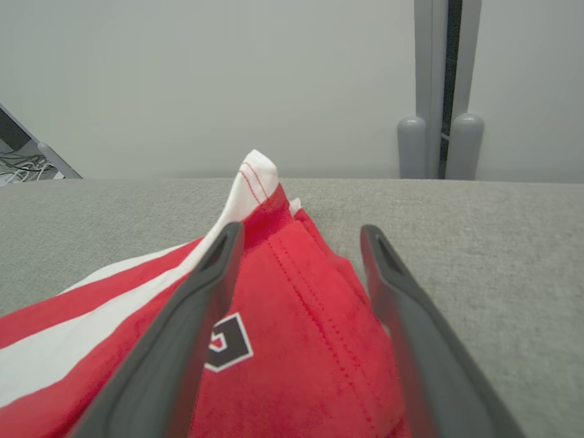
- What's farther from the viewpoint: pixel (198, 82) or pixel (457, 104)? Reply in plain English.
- It's pixel (198, 82).
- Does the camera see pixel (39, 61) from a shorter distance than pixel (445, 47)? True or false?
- False.
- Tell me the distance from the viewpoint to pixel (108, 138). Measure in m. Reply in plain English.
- It's roughly 0.640 metres from the lens.
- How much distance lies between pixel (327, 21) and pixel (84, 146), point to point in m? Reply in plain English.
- About 0.602 metres, straight-line.
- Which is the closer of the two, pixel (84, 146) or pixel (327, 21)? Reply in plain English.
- The nearer one is pixel (327, 21).
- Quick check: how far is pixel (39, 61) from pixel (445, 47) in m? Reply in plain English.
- I get 0.683 metres.
